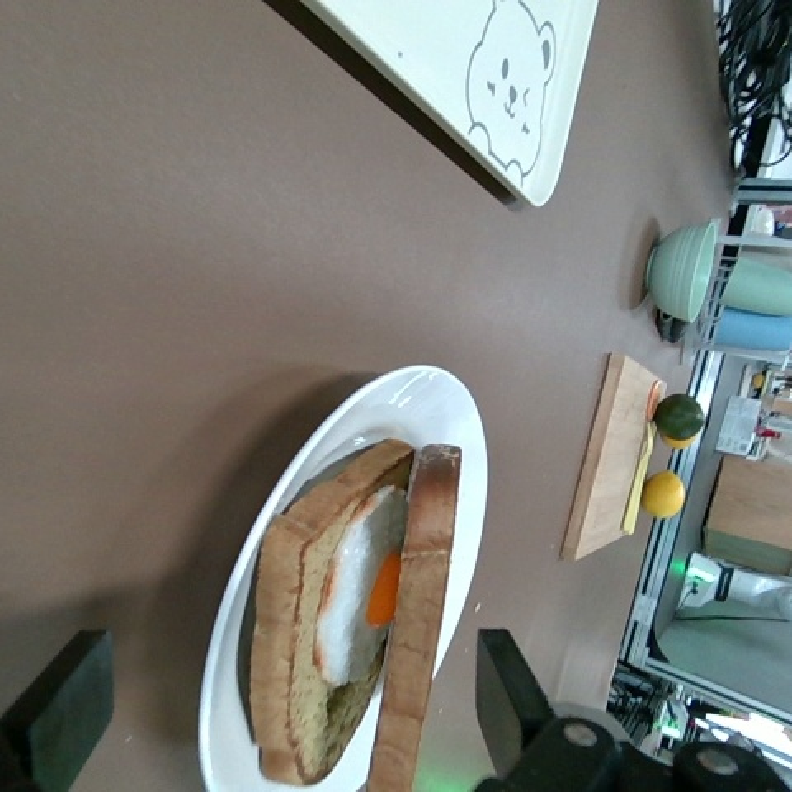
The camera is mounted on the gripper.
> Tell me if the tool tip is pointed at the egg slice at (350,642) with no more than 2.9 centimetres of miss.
no
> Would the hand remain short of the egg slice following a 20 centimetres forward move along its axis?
no
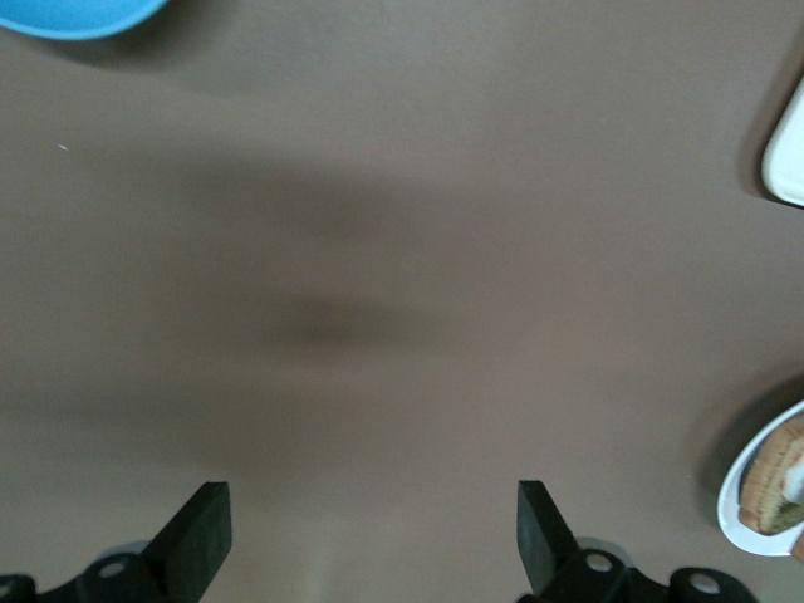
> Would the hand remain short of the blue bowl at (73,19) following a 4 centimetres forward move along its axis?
yes
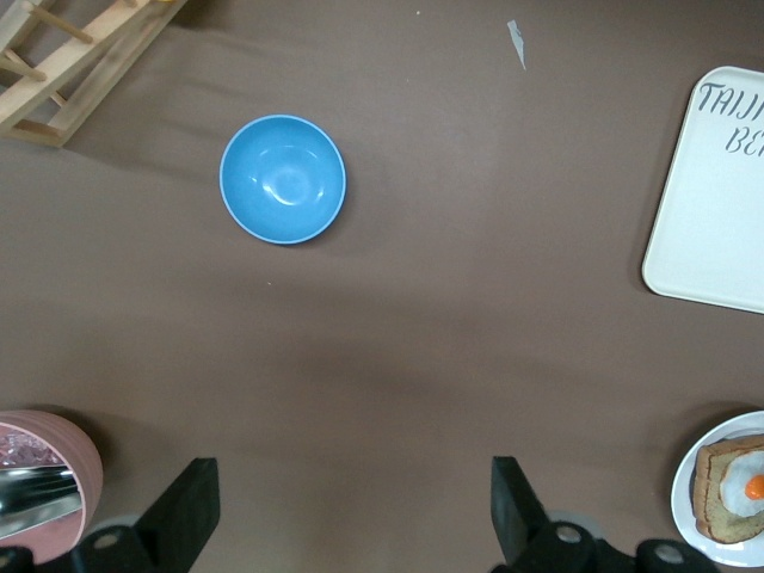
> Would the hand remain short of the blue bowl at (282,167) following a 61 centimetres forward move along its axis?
no
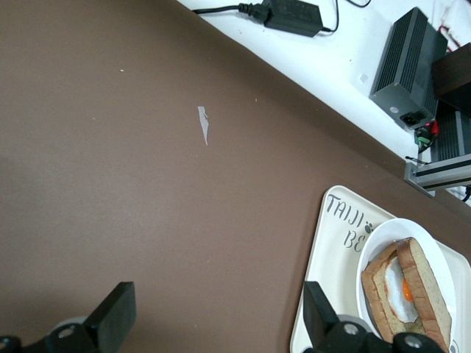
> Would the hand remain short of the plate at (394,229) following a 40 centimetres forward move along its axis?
no
